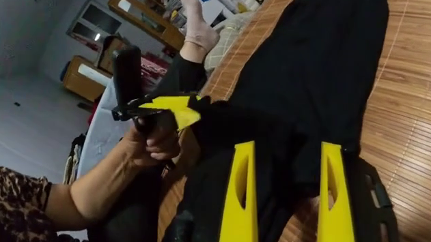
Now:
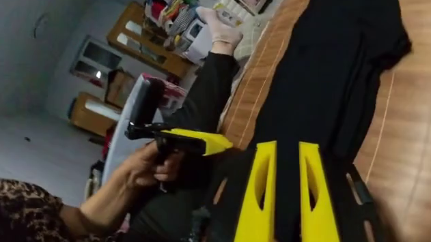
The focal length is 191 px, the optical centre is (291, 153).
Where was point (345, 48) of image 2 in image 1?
[268, 143]
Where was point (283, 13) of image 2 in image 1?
[249, 32]
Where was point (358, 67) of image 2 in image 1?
[271, 183]
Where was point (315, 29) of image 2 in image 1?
[257, 86]
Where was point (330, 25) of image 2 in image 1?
[272, 87]
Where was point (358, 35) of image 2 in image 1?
[290, 128]
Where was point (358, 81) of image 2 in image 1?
[265, 203]
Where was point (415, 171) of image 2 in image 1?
out of view
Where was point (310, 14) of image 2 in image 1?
[265, 52]
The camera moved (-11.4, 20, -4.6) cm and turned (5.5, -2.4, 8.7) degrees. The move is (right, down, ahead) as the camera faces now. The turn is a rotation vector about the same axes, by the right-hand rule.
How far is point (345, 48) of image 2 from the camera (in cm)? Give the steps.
In image 1: (268, 143)
Lens distortion: too large to triangulate
Depth ~ 30.0 cm
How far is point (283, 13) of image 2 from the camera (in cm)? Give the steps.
In image 1: (249, 32)
Lens distortion: too large to triangulate
Depth ~ 54.0 cm
